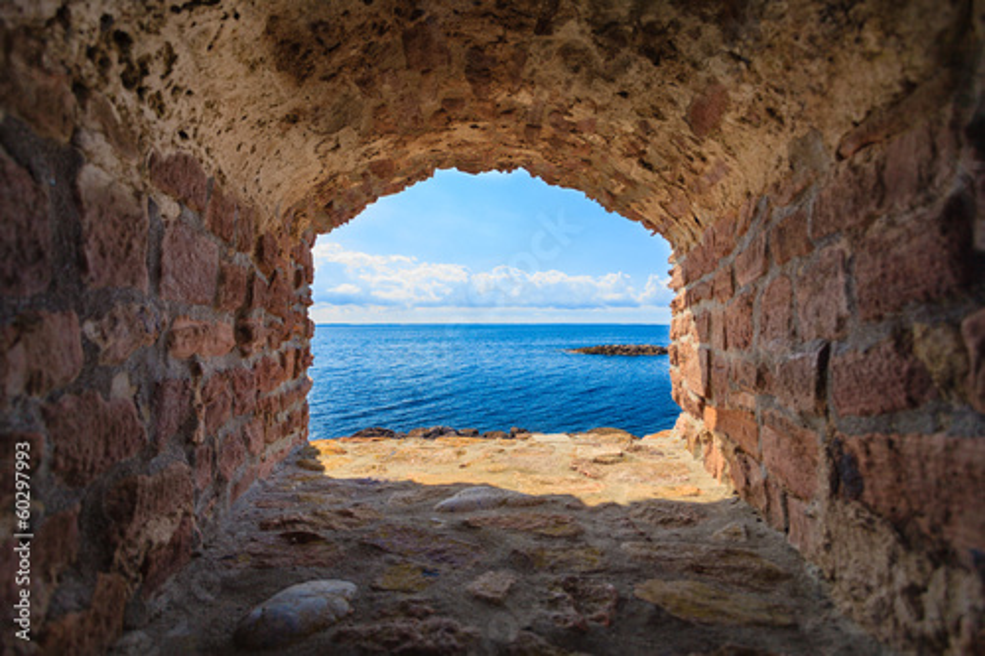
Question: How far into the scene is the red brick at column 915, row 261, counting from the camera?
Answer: around 73 centimetres

